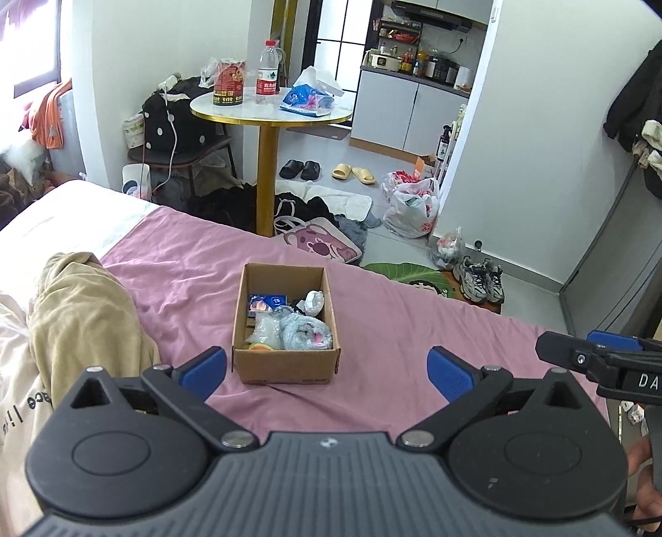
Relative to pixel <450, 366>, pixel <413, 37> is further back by 1.81 metres.
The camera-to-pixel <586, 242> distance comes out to 1.16 metres.
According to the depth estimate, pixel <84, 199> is 0.73 metres from the camera.
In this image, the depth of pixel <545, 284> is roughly 1.38 metres.
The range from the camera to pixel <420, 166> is 1.74 metres.
